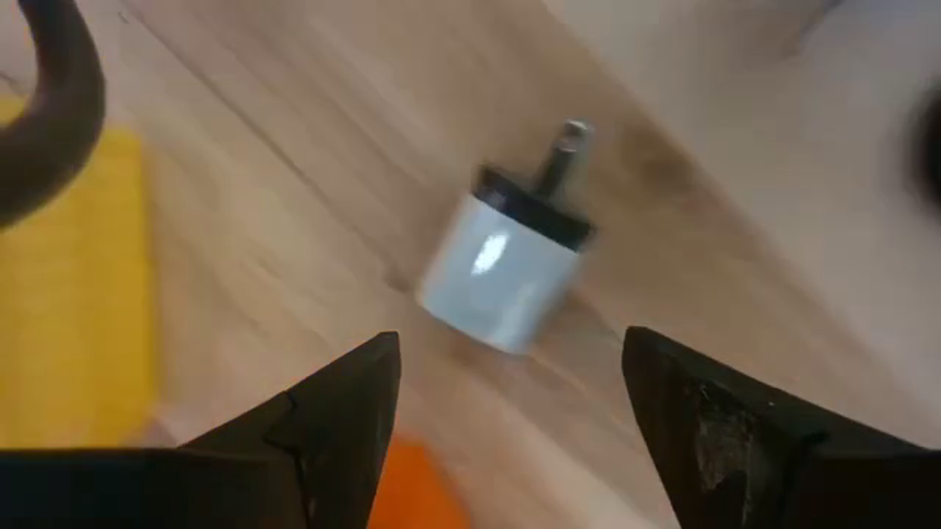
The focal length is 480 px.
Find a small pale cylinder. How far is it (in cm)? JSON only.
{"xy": [500, 272], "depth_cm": 10.2}
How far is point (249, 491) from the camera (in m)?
0.047
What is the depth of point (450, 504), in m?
0.144
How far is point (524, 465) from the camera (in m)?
0.143
